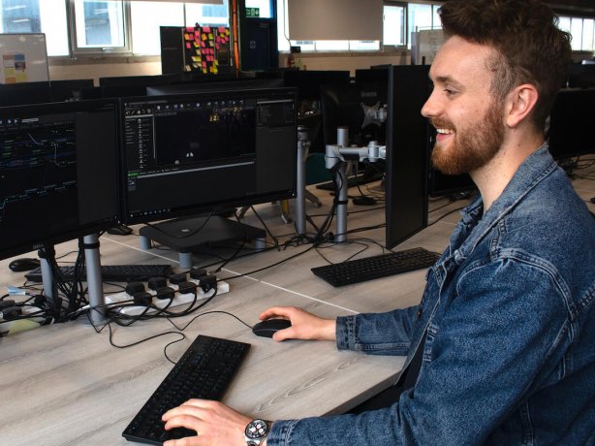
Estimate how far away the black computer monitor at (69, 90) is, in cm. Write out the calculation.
Edges: (51, 88), (94, 85)
True span ≈ 22.4 cm
Span in the image = √((94 − 51)² + (88 − 85)²) = 43 px
Focal length ≈ 660 px
Depth = focal length × true span ÷ span in the image = 660 × 22.4 ÷ 43 = 343.8 cm
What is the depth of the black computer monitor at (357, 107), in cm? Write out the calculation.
Edges: (353, 79), (353, 143)
True span ≈ 28.0 cm
Span in the image = 143 − 79 = 64 px
Depth = focal length × true span ÷ span in the image = 660 × 28.0 ÷ 64 = 288.8 cm
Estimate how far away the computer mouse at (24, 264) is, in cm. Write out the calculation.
Edges: (8, 266), (39, 263)
True span ≈ 10.0 cm
Span in the image = √((39 − 8)² + (266 − 263)²) = 31 px
Depth = focal length × true span ÷ span in the image = 660 × 10.0 ÷ 31 = 212.9 cm
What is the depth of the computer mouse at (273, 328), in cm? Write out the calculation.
Edges: (252, 332), (290, 323)
True span ≈ 9.4 cm
Span in the image = √((290 − 252)² + (332 − 323)²) = 39 px
Depth = focal length × true span ÷ span in the image = 660 × 9.4 ÷ 39 = 159.1 cm
